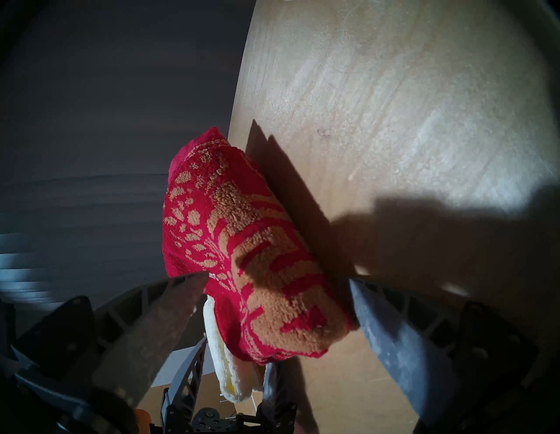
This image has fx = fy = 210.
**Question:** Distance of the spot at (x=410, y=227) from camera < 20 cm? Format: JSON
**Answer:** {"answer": true}

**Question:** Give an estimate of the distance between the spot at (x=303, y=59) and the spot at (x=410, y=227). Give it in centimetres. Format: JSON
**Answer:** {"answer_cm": 12.6}

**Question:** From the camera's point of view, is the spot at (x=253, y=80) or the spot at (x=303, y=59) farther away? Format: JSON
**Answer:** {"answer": "spot at (x=253, y=80)"}

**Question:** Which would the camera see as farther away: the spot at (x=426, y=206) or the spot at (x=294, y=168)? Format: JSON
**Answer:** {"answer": "spot at (x=294, y=168)"}

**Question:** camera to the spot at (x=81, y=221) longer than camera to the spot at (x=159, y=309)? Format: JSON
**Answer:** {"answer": true}

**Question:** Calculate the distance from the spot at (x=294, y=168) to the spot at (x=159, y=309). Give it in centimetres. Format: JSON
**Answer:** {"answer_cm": 12.4}

